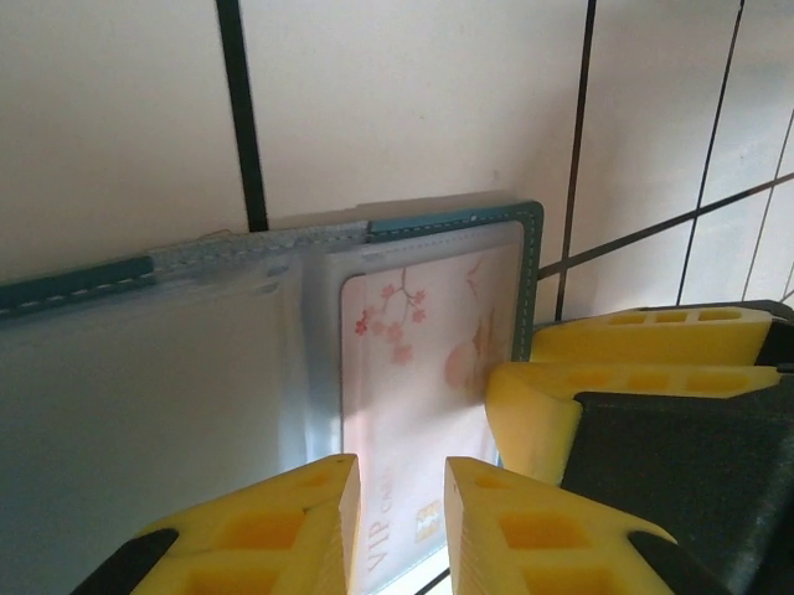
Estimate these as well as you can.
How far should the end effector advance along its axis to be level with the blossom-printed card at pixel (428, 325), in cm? 3.4 centimetres
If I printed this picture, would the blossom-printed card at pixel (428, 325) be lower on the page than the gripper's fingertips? no
